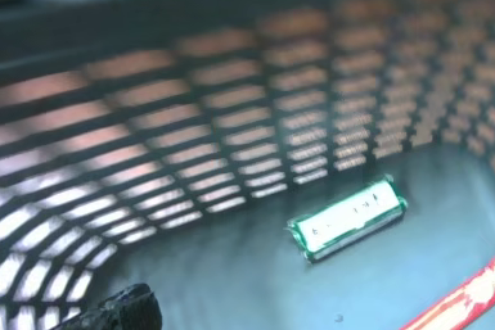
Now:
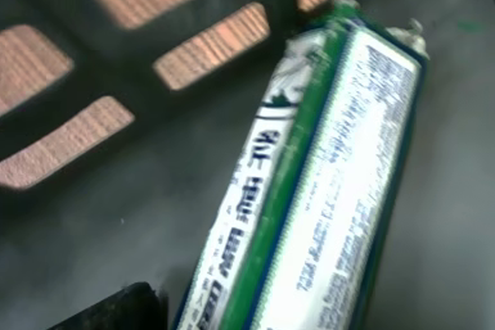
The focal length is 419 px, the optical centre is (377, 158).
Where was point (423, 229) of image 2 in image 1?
[391, 232]
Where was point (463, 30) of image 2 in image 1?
[423, 175]
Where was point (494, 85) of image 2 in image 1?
[428, 195]
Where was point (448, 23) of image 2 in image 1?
[419, 172]
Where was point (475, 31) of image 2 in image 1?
[427, 176]
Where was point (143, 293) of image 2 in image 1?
on the gripper
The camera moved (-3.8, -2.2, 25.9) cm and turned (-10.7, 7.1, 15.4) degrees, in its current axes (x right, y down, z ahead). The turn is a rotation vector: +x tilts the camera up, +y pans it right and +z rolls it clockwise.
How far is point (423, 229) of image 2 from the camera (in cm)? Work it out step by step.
Match in image 1: (391, 232)
Lens distortion: small
With the camera's turn undone = (391, 232) rotated by (10.7, -7.1, -15.4) degrees = (348, 155)
Disparity in x = 348 - 423 = -75 px
Pixels from centre = 348 - 377 = -29 px
Depth = (focal length × move right - pixels from centre × move ahead) / disparity = (419 × (-3.8) - (-29) × 25.9) / (-75) = (-1592.2 - (-751.1)) / (-75) = -841.1 / (-75) = 11.2 cm
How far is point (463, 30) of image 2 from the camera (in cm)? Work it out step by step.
Match in image 1: (423, 175)
Lens distortion: small
With the camera's turn undone = (423, 175) rotated by (10.7, -7.1, -15.4) degrees = (364, 91)
Disparity in x = 364 - 463 = -99 px
Pixels from centre = 364 - 377 = -13 px
Depth = (focal length × move right - pixels from centre × move ahead) / disparity = (419 × (-3.8) - (-13) × 25.9) / (-99) = (-1592.2 - (-336.7)) / (-99) = -1255.5 / (-99) = 12.7 cm
